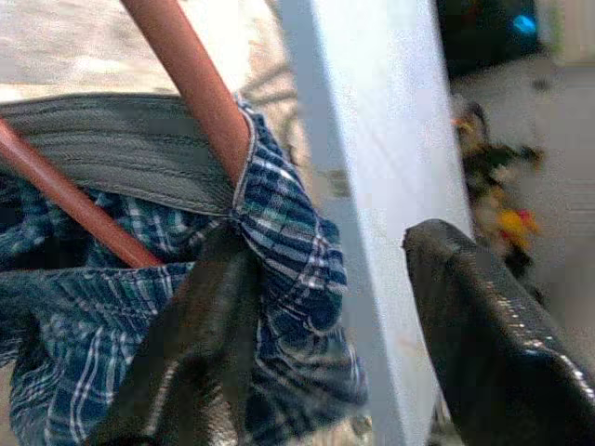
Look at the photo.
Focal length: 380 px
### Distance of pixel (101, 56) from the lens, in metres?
0.94

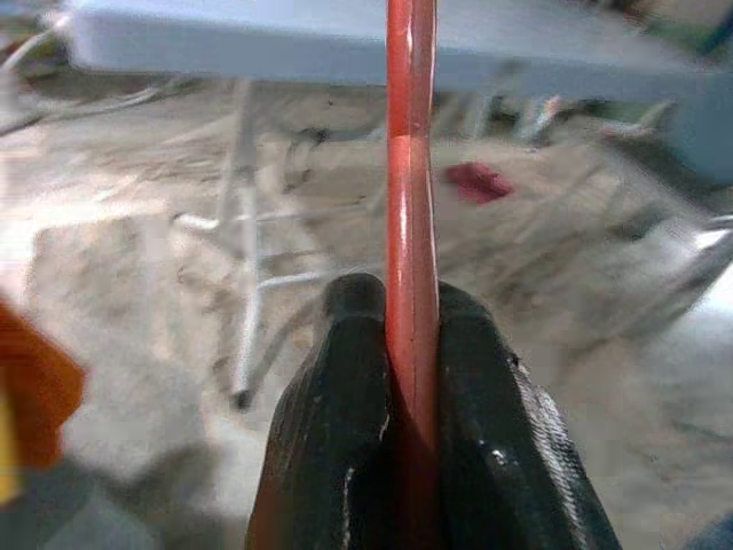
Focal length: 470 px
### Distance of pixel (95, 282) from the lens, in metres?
1.03

